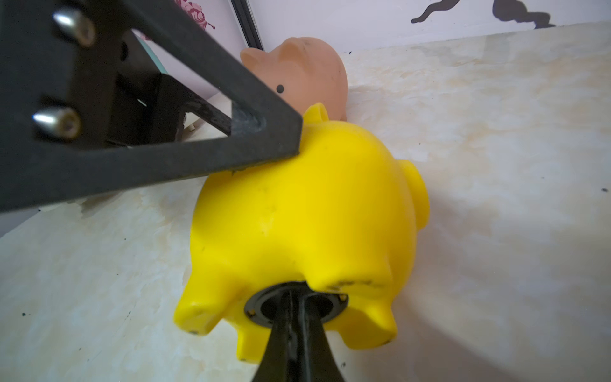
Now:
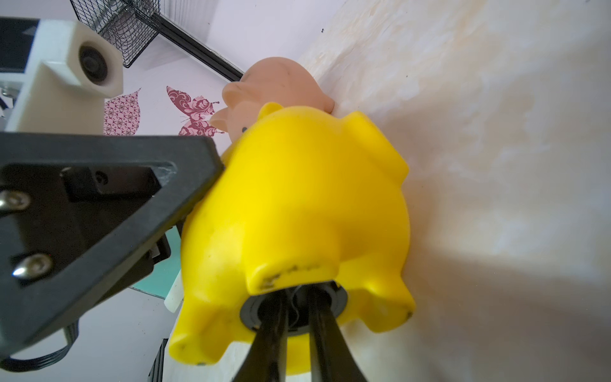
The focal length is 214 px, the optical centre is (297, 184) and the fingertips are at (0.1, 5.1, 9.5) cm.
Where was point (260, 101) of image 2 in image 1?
[311, 76]
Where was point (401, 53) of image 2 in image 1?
[419, 124]
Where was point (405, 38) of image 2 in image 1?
[426, 116]
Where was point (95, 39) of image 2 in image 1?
out of view
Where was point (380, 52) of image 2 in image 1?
[402, 111]
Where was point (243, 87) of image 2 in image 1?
[306, 52]
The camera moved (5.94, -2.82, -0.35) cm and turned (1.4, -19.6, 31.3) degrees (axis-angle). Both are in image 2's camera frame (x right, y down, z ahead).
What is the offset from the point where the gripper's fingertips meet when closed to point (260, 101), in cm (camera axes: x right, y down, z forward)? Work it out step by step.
Match in image 1: (311, 76)
Lens distortion: small
Without the rotation = (311, 76) rotated by (-1.4, 19.6, -31.3) degrees = (324, 68)
Shift in x = 324 - 260 = 64 px
Pixels from centre = 324 - 297 = 27 px
Depth = (focal length · move right - pixels from centre · move ahead) / shift = (214 · 5.94 - 27 · (-0.35)) / 64 = (1271.16 - (-9.45)) / 64 = 1280.61 / 64 = 20.0 cm
Right of the camera ≈ -3.5 cm
Down from the camera ≈ -7.2 cm
Offset = (right, down, depth) - fingertips = (-3.5, -7.2, 20.0) - (0.1, 5.1, 9.5) = (-3.6, -12.3, 10.5) cm
Between the fingers? no
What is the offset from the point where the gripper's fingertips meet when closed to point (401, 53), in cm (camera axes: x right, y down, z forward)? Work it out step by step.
Match in image 1: (419, 124)
Lens distortion: small
Without the rotation = (419, 124) rotated by (-1.4, 19.6, -31.3) degrees = (469, 23)
Shift in x = 469 - 401 = 68 px
Pixels from centre = 469 - 297 = 172 px
Depth = (focal length · move right - pixels from centre · move ahead) / shift = (214 · 5.94 - 172 · (-0.35)) / 68 = (1271.16 - (-60.2)) / 68 = 1331.36 / 68 = 19.6 cm
Right of the camera ≈ 9.5 cm
Down from the camera ≈ -11.2 cm
Offset = (right, down, depth) - fingertips = (9.5, -11.2, 19.6) - (0.1, 5.1, 9.5) = (9.4, -16.3, 10.1) cm
Between the fingers? no
